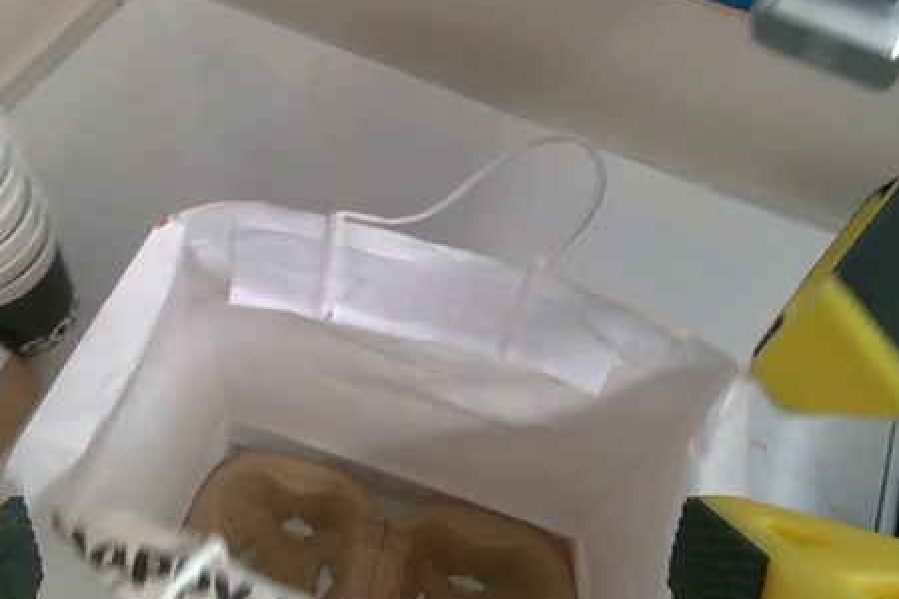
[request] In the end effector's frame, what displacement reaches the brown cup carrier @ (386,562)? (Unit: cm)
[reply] 2.4 cm right, 27.7 cm down, 24.8 cm forward
